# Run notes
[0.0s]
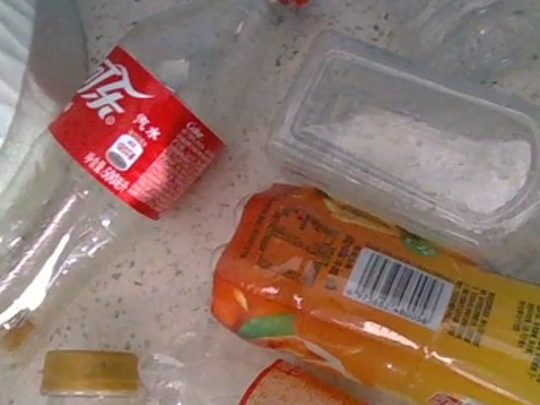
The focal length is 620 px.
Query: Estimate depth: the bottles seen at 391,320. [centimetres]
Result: About 20.3 cm
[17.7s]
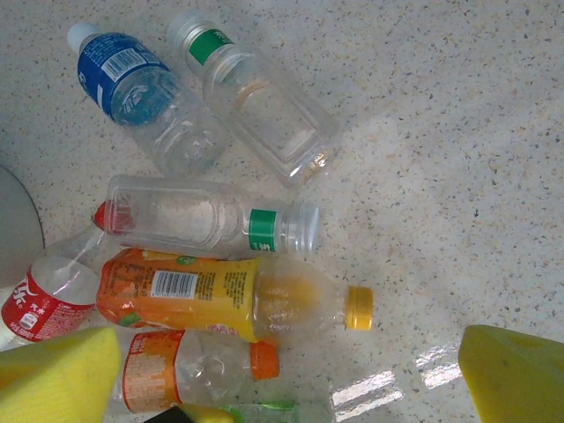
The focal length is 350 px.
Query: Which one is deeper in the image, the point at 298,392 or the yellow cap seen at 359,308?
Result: The point at 298,392
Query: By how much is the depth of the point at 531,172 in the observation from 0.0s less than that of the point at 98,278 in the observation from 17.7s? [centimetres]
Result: 9.3 cm
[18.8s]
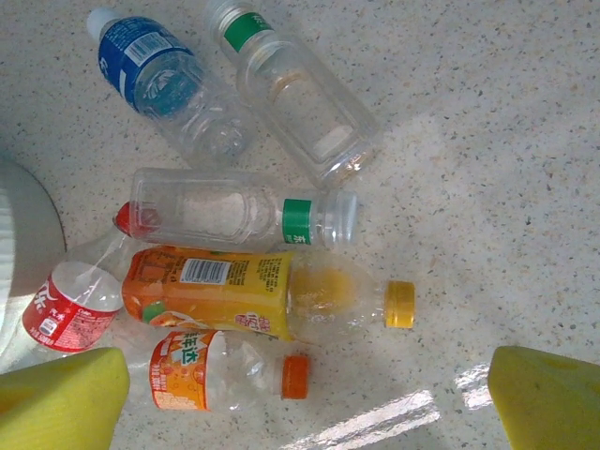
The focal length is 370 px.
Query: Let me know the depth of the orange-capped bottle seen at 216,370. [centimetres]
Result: About 26.0 cm
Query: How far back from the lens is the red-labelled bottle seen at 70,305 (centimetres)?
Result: About 27.5 cm
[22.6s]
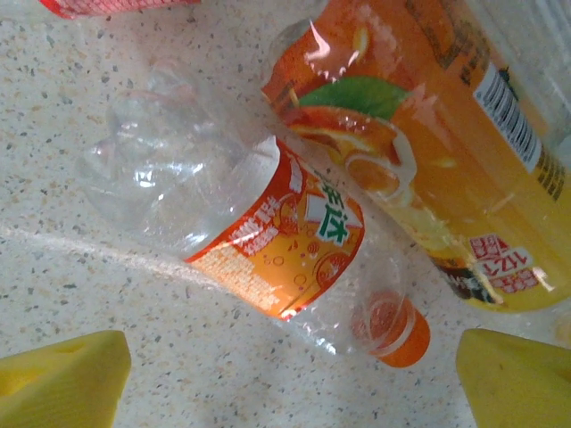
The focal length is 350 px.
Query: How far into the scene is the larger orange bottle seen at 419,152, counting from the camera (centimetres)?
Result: About 10.3 cm
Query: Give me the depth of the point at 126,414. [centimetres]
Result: About 18.3 cm
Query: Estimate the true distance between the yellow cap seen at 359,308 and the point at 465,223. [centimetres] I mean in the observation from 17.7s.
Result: About 10.8 cm
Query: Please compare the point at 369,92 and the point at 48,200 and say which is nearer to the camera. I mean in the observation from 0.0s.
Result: The point at 369,92
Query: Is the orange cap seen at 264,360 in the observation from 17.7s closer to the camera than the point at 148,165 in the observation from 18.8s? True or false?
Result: True
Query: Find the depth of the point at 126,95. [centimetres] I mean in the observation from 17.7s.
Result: About 25.8 cm
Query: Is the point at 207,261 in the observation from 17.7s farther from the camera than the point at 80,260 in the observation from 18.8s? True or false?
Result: False
